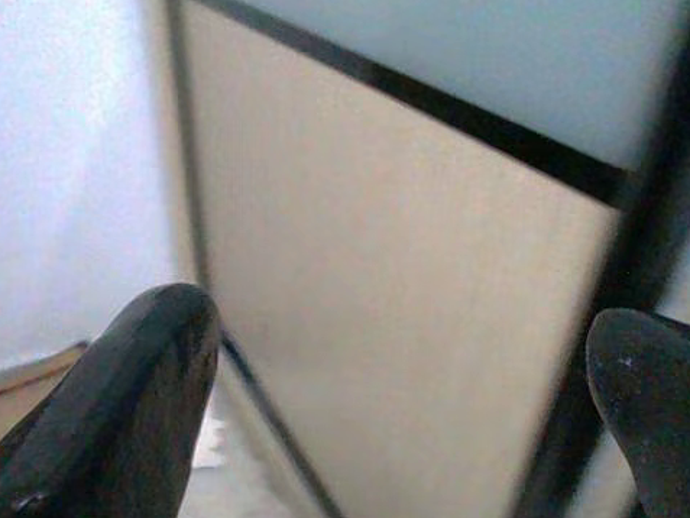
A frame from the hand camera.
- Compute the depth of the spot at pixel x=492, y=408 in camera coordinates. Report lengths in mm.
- about 417 mm
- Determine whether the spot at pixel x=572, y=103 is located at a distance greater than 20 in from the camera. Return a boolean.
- false
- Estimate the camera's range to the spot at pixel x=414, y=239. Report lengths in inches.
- about 18 in
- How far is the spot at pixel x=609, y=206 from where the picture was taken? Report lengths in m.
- about 0.29 m
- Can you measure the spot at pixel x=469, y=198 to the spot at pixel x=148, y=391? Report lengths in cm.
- about 34 cm
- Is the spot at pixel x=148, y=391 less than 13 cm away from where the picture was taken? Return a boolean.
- true
